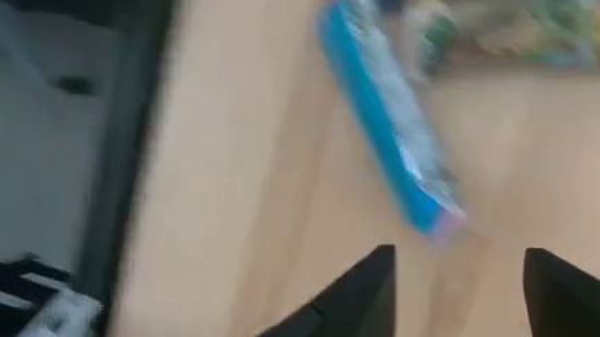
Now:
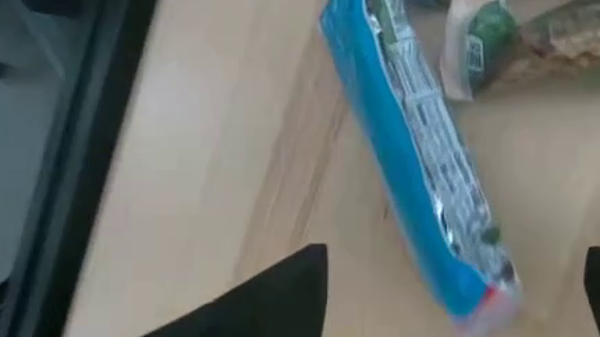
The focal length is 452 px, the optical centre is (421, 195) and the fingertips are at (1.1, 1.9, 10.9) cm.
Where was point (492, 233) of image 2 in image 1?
[445, 174]
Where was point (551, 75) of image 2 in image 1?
[478, 61]
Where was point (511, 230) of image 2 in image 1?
[458, 173]
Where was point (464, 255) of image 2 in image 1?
[426, 187]
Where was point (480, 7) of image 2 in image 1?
[430, 17]
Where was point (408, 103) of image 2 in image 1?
[381, 83]
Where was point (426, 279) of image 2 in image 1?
[400, 207]
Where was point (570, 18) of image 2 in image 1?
[488, 20]
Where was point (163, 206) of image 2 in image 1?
[198, 172]
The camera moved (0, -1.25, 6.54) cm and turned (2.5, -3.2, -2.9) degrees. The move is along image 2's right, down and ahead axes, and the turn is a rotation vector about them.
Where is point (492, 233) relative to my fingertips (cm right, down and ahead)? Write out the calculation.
Same point in image 1: (445, 174)
Lens distortion: small
Corrected for the turn = (445, 174) rotated by (-2.5, 3.2, 2.9) degrees = (471, 196)
Disparity in y = 196 - 233 = -37 px
Pixels from centre = 196 - 195 = 1 px
Depth = (focal length * move down - pixels from centre * move ahead) / disparity = (452 * (-1.25) - 1 * 6.54) / (-37) = (-565 - 6.54) / (-37) = -571.54 / (-37) = 15.4 cm
Right of the camera = (x - centre x) * depth / focal length = (492 - 421) * 15.4 / 452 = 2.4 cm
Down from the camera = (y - centre y) * depth / focal length = (233 - 195) * 15.4 / 452 = 1.3 cm
From the fingertips = (right, down, depth) - fingertips = (2.4, 1.3, 15.4) - (1.1, 1.9, 10.9) = (1.3, -0.6, 4.5) cm
Would closing now pinch that exact spot? no
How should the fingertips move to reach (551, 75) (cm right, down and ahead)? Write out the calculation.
Same point in image 1: (478, 61)
Lens distortion: small
Corrected for the turn = (478, 61) rotated by (-2.5, 3.2, 2.9) degrees = (509, 85)
Disparity in x = 509 - 551 = -42 px
Pixels from centre = 509 - 421 = 88 px
Depth = (focal length * move right - pixels from centre * move ahead) / disparity = (452 * 0 - 88 * 6.54) / (-42) = (0 - 575.52) / (-42) = -575.52 / (-42) = 13.7 cm
Right of the camera = (x - centre x) * depth / focal length = (551 - 421) * 13.7 / 452 = 3.9 cm
Down from the camera = (y - centre y) * depth / focal length = (75 - 195) * 13.7 / 452 = -3.6 cm
From the fingertips = (right, down, depth) - fingertips = (3.9, -3.6, 13.7) - (1.1, 1.9, 10.9) = (2.8, -5.5, 2.8) cm
Would closing now pinch that exact spot? no
